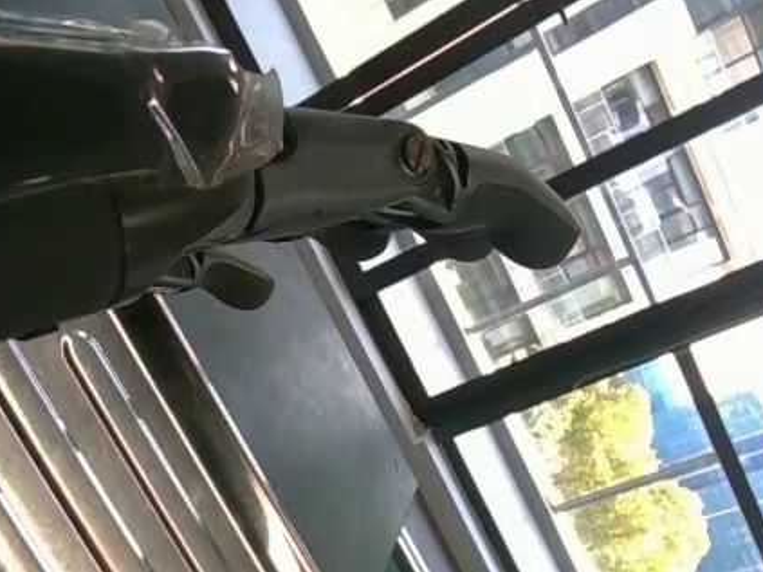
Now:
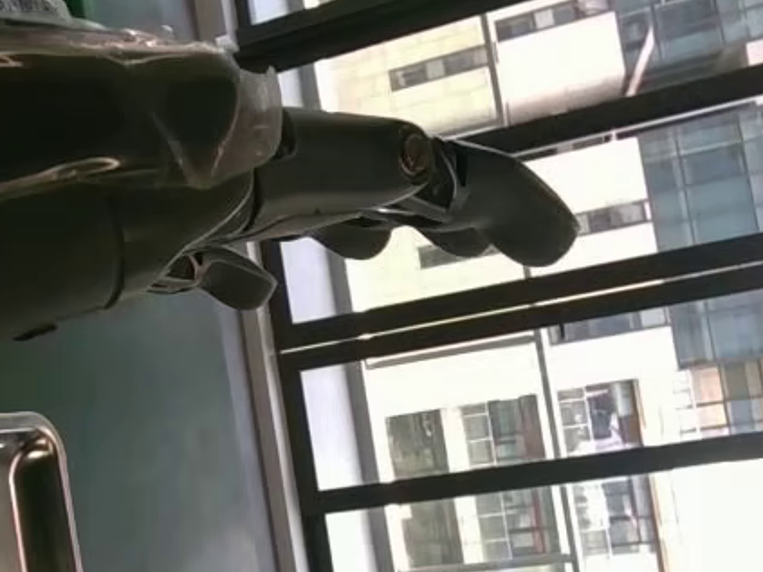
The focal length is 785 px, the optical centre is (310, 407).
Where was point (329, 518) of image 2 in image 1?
[382, 296]
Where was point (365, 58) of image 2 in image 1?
out of view
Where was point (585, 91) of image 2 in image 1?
out of view
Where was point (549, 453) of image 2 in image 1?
[582, 163]
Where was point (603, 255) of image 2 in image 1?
out of view
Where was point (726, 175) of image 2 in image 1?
out of view
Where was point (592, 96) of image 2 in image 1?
out of view
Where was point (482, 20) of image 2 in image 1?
out of view
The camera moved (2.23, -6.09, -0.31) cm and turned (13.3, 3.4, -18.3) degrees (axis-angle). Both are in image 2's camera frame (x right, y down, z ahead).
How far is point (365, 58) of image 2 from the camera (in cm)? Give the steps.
In image 1: out of view, so can't triangulate
Estimated depth: about 282.9 cm
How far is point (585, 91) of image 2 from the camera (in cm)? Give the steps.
In image 1: out of view, so can't triangulate
Estimated depth: about 248.6 cm
